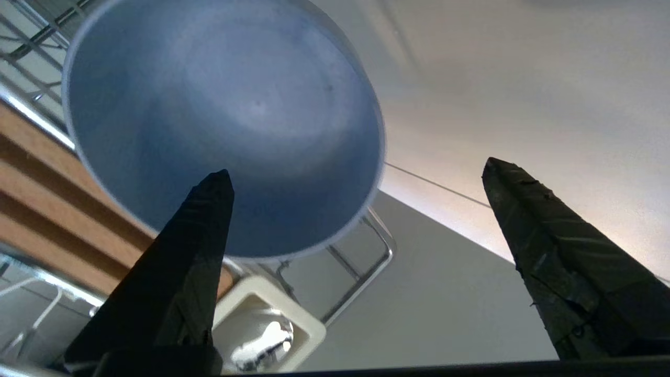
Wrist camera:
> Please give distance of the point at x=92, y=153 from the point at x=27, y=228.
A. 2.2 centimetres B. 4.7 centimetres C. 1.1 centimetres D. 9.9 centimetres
B
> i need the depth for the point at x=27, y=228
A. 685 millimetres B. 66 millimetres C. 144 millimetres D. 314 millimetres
C
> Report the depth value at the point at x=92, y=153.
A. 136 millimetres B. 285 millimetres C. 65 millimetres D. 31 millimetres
A
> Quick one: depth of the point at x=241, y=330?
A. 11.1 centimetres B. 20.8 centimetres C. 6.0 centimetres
B
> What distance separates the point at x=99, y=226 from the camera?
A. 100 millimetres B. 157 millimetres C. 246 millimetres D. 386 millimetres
B
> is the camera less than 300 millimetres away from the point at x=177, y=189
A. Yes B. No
A
